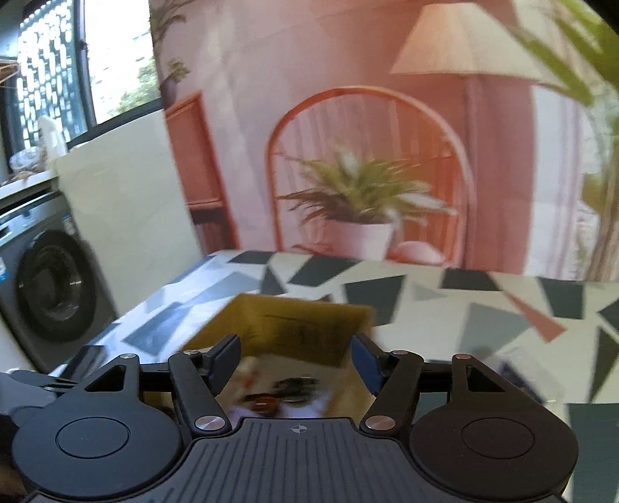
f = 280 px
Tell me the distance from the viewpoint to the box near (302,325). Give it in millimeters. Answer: Roughly 300 mm
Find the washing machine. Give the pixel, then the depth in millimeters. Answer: (50,286), 963 mm
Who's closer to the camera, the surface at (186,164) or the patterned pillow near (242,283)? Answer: I can't tell, because I don't see any patterned pillow.
